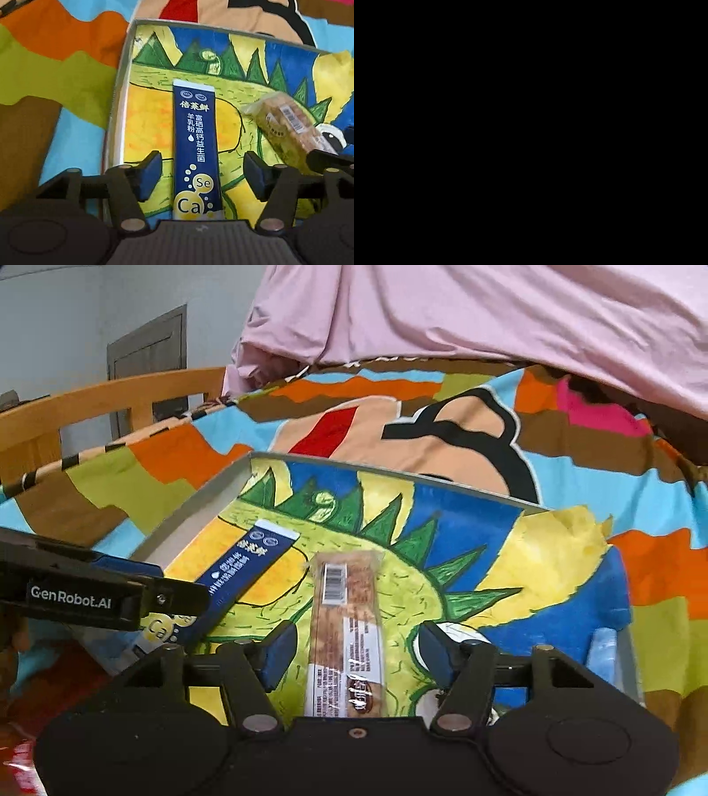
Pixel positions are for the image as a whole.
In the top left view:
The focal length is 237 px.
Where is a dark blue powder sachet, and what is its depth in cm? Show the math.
Pixel: (196, 149)
Endpoints: (174, 150), (217, 150)
Apparent size = 217 - 174 = 43 px
Real size ≈ 3.7 cm
Depth = focal length × real size / apparent size = 237 × 3.7 / 43 = 20.4 cm
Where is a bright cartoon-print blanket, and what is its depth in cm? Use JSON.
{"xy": [42, 30], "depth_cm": 20.6}
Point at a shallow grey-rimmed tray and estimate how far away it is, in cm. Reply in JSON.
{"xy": [120, 82], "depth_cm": 20.2}
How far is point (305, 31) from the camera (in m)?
0.363
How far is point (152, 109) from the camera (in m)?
0.218
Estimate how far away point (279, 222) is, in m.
0.060
